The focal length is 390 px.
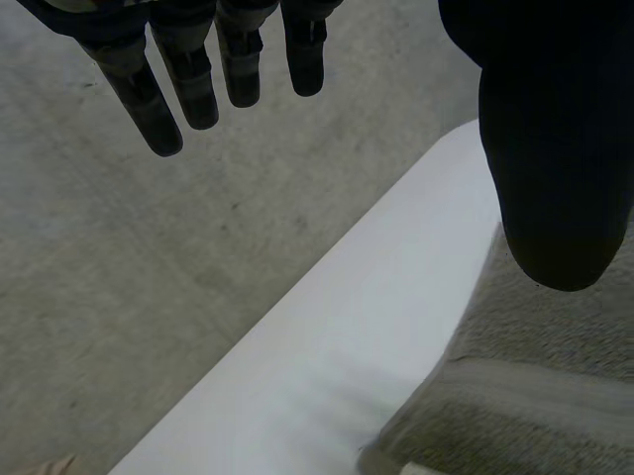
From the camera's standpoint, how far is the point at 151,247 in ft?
1.85

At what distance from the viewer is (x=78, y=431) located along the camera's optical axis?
1.652ft

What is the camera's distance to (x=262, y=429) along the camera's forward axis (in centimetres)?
37.9

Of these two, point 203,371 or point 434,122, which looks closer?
point 203,371

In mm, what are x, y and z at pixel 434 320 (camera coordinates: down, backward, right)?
(72, -351, 105)

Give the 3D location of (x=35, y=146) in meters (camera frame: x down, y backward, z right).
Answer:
(-0.123, -0.503, -0.369)

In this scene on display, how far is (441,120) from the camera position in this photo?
2.925 ft

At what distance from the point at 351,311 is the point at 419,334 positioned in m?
0.13

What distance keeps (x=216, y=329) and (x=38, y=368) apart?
9.03 inches

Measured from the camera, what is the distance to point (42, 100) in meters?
0.51

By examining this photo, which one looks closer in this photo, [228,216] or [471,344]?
[471,344]

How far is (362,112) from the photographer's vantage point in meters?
0.78

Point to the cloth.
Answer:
[535,396]

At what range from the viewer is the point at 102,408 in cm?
51.9

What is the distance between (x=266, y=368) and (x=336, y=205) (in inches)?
13.77

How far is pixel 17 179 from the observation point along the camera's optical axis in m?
0.49

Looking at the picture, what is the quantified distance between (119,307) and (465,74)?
0.91 metres

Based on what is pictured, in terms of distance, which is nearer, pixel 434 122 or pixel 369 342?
pixel 369 342
